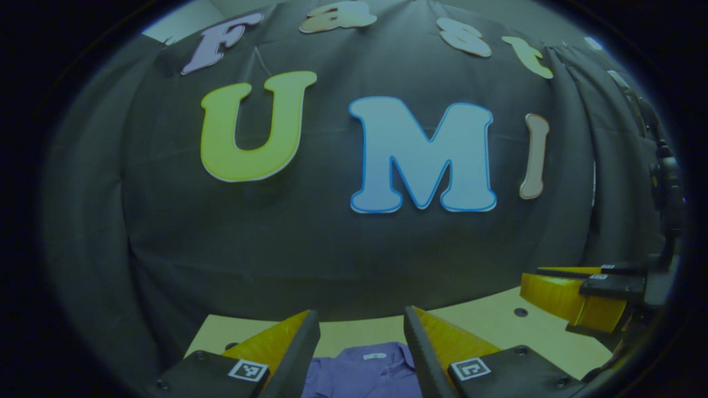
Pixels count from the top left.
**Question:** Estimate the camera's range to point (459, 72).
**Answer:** That's 47.4 cm.

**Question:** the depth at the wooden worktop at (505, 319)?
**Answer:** About 43.4 cm from the camera.

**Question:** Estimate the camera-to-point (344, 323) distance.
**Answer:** Maybe 55.4 cm.

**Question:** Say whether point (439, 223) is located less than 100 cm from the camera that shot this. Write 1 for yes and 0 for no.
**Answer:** 1

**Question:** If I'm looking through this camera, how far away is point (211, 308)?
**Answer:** Around 57.1 cm.

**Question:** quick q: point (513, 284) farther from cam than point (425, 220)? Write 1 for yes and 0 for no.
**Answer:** 1

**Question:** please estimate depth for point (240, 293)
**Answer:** About 57.1 cm.

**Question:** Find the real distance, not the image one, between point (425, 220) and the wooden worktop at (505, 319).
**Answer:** 44.8 cm

